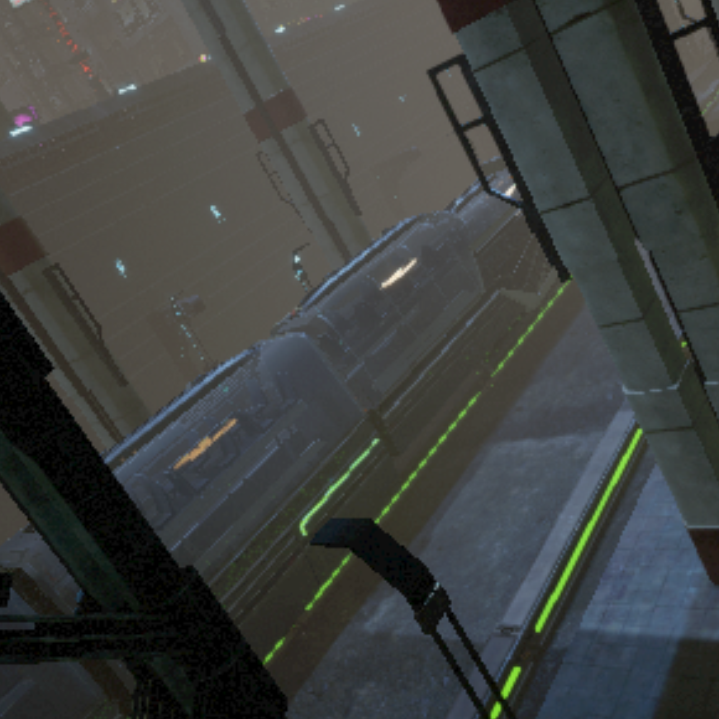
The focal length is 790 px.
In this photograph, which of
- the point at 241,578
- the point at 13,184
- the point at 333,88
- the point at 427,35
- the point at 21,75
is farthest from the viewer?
the point at 21,75

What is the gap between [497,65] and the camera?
9427 mm

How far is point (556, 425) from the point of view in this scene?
21371mm

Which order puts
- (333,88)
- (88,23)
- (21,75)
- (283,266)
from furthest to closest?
(21,75)
(88,23)
(333,88)
(283,266)

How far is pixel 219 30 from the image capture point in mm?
25796

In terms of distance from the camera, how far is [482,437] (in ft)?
75.5

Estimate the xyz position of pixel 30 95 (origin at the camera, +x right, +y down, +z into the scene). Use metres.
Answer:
(-26.92, -22.11, 67.15)

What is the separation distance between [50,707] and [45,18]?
56.7 metres

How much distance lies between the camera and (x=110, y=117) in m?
36.8

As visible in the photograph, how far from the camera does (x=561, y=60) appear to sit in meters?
9.40

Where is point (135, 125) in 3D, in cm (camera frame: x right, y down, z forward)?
(-1040, -1113, 3772)

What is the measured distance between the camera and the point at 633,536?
1414cm

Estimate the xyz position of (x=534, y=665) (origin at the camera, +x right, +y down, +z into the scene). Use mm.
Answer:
(3137, 5359, 14143)

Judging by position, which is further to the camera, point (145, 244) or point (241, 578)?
point (145, 244)

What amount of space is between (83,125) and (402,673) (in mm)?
29013

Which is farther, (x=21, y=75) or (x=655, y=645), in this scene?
(x=21, y=75)

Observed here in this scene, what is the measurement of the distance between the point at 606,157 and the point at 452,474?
45.7 feet

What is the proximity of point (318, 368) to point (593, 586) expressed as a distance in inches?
329

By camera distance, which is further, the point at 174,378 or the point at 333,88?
the point at 333,88

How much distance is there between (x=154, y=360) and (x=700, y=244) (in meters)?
30.0

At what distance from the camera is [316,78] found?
45.5 m

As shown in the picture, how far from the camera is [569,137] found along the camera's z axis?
9522 millimetres

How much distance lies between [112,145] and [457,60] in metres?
30.0
